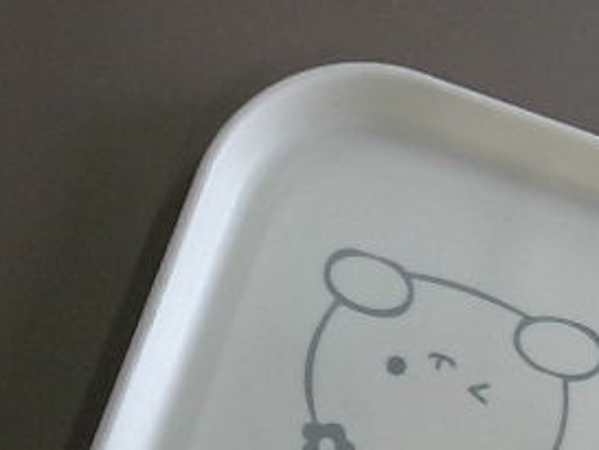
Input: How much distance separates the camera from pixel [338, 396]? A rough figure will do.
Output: 20 centimeters
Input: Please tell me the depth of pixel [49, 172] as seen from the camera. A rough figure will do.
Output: 21 centimeters
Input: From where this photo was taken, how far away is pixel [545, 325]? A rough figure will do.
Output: 21 centimeters
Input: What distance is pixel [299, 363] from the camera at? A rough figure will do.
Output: 20 centimeters
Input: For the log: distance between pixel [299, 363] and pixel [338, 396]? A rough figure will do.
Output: 1 centimeter
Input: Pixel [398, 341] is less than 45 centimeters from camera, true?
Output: yes
